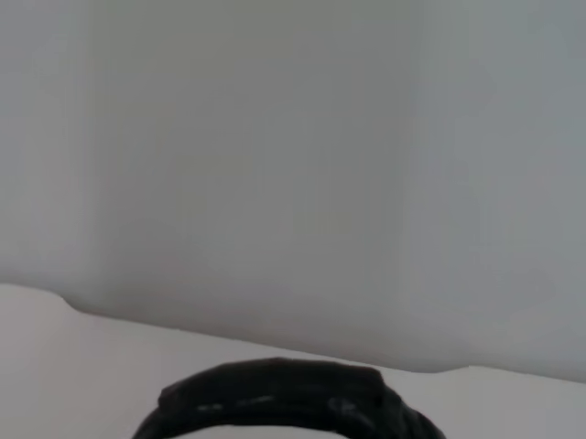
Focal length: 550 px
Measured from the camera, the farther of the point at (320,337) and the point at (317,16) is the point at (320,337).
